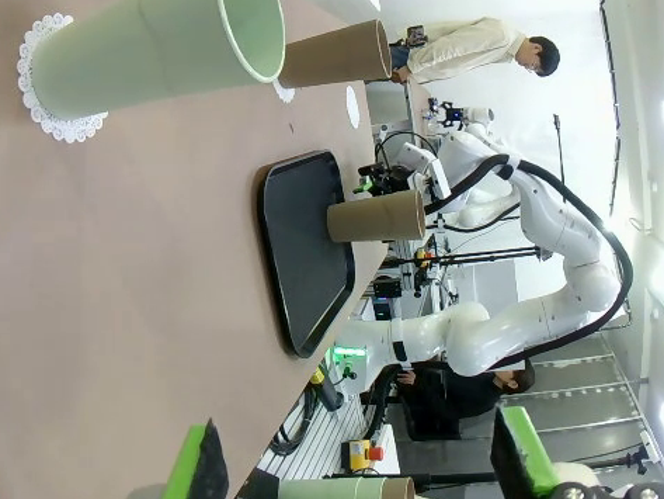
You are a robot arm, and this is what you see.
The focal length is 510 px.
What's the straight distance from the spot at [650, 262] over to the spot at [531, 51]? I need it in meters. Round it.

2.2m

How far away does the spot at [635, 7] sit from the point where this was shot? I need it in meters. Round it.

2.9m

What's the distance to the spot at [131, 314] from the camera position? I need it in meters. Round it.

0.4m

In the actual world, the spot at [131, 314] is how far from the spot at [305, 55]? I need it in meters. Round it.

0.5m

Along the viewing direction, how far away is the spot at [531, 51]? I need it in meters. Round it.

2.5m

What's the z-distance of the spot at [650, 262] from the camera? I need it in meters. Round it.

3.6m

Depth reading at the spot at [470, 38]? I need it in meters. Round it.

2.5m

